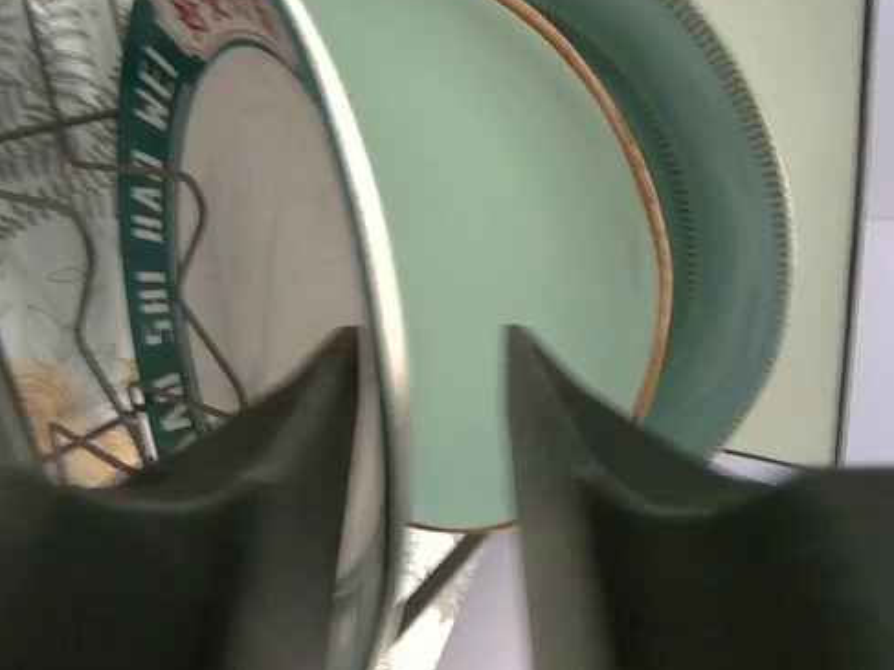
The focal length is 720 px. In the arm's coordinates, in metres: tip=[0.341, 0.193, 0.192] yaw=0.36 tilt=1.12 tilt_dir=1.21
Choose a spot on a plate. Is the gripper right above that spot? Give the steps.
Plate: at (522, 208)
Where the gripper would land: (30, 263)
Offset right in the image ≈ 0.056 m
Offset up in the image ≈ 0.024 m
Image right, in the arm's axes = (cos(yaw), sin(yaw)) = (cos(0.36), sin(0.36)) = (0.936, 0.352)
Image up, in the arm's axes = (-sin(yaw), cos(yaw)) = (-0.352, 0.936)
Move = offset right × image right + offset up × image up = 0.056 × (0.936, 0.352) + 0.024 × (-0.352, 0.936) = (0.044, 0.042) m
Goal = tip + move = (0.341, 0.193) + (0.044, 0.042) = (0.385, 0.235) m
Length of the move = √(0.044² + 0.042²) = 0.061 m
Lined up (within 0.02 m)? 0.061 ≥ 0.02, so no
